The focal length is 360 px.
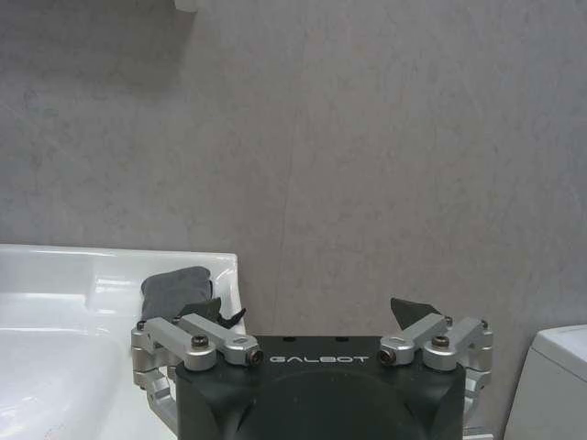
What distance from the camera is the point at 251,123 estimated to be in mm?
571

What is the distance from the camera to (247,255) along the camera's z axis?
0.625 m

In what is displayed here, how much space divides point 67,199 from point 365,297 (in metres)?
0.541

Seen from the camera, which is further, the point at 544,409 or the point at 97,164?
the point at 544,409

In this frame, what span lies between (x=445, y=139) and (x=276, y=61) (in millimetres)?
332

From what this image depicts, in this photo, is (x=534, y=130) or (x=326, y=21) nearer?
(x=326, y=21)

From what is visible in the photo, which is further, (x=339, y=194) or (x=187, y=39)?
(x=339, y=194)

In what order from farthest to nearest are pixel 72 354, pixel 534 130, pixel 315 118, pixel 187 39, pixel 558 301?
1. pixel 558 301
2. pixel 534 130
3. pixel 315 118
4. pixel 187 39
5. pixel 72 354

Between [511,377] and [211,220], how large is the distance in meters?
0.770

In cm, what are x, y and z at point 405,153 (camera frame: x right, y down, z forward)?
(20.9, -12.3, 63.7)

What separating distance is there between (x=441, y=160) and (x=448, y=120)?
0.072m

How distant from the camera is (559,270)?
0.772 m

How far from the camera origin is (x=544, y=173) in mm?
705

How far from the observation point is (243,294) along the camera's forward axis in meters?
0.643

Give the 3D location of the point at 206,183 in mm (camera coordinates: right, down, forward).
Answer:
(-132, -62, 579)

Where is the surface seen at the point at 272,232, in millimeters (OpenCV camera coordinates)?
(-27, 18, 625)

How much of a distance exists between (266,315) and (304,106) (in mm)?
376

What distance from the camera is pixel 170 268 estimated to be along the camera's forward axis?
564 mm

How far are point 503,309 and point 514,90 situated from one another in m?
0.451

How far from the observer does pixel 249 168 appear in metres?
0.588

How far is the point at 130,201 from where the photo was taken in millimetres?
560

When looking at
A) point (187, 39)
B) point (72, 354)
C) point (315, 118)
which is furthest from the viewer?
point (315, 118)

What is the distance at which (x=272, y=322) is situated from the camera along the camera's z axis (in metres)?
0.668
